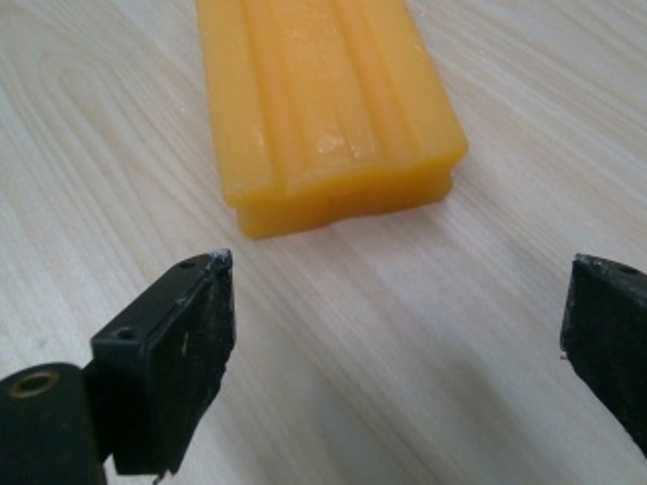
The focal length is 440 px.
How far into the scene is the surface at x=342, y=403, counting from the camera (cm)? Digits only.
12.6

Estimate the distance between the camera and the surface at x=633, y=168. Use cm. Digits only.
14.9

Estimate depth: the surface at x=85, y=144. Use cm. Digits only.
16.9

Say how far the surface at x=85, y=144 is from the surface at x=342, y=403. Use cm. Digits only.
13.2

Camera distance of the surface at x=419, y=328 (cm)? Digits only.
13.3

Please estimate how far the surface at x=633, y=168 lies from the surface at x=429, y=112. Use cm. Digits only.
8.3

